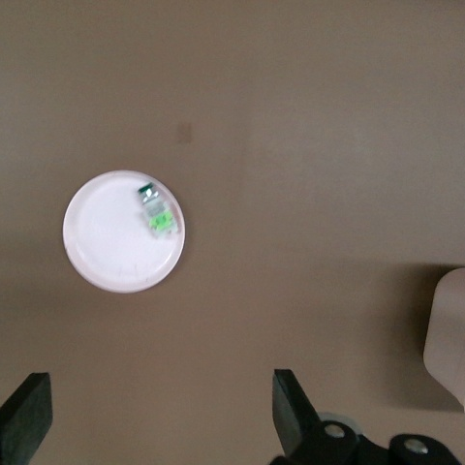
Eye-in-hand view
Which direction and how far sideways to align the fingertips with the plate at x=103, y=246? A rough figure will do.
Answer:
Taken left-right from the claw, the plate at x=103, y=246 is located 12cm to the left.
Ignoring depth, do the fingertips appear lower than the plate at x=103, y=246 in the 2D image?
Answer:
Yes.
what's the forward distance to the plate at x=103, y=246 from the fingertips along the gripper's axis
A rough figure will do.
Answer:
Only counting the approach direction, the plate at x=103, y=246 is forward of the fingertip plane by 43cm.
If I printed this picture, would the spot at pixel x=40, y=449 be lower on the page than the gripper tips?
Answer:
Yes.
